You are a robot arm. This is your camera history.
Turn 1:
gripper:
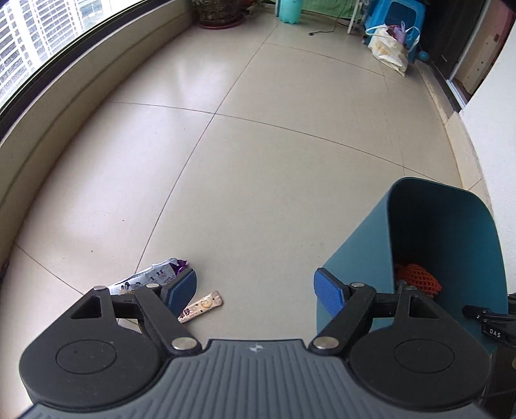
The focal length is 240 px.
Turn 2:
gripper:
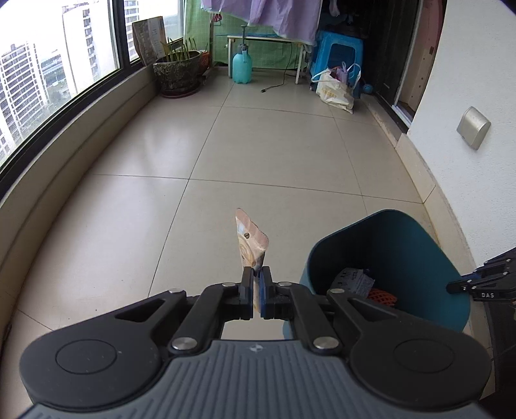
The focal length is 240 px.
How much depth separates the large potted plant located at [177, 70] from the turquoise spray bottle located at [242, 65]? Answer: 218 millimeters.
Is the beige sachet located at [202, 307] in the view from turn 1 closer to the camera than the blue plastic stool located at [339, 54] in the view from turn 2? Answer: Yes.
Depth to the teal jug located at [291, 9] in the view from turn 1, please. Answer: 1013 millimeters.
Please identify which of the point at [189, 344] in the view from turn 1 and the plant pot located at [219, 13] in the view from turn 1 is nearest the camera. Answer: The point at [189, 344] in the view from turn 1.
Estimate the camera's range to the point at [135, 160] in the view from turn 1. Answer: 536 millimeters.
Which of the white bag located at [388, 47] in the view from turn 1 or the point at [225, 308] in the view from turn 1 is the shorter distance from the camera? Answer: The point at [225, 308] in the view from turn 1.
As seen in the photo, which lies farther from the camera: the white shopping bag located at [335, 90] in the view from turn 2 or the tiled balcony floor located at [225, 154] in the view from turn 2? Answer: The white shopping bag.
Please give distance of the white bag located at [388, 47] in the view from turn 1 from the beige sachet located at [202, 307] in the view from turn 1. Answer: 1332 millimeters.
